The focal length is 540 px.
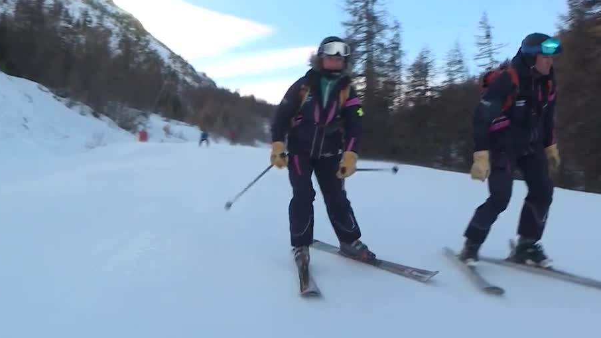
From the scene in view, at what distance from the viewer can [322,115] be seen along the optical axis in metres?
3.94

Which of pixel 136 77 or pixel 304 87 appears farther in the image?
pixel 136 77

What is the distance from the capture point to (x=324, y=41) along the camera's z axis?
12.7 ft

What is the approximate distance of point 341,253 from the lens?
4315 mm

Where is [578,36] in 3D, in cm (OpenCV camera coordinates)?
(1069, -511, 2049)

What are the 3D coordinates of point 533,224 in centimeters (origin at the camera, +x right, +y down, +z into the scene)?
(180, 43, 414)

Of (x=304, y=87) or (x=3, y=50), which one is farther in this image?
(x=3, y=50)

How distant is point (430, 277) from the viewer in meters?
3.71

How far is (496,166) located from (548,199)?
1.78 ft

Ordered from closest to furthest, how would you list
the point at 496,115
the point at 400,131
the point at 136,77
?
the point at 496,115
the point at 400,131
the point at 136,77

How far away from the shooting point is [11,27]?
143 ft

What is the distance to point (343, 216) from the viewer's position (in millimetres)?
4165

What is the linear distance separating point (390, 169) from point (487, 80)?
1408 millimetres

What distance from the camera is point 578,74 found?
68.3 feet

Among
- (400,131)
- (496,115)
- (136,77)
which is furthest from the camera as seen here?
(136,77)

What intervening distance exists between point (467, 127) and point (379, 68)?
7.99 metres

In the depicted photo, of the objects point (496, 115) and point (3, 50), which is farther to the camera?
point (3, 50)

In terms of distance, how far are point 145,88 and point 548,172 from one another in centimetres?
6343

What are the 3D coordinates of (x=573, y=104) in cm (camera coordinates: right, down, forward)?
(1073, -253, 2096)

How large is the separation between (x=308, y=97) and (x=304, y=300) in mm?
1461

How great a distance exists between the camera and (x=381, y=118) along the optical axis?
33.7 metres

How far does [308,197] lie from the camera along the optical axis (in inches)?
156

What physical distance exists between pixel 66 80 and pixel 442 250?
44.2 metres
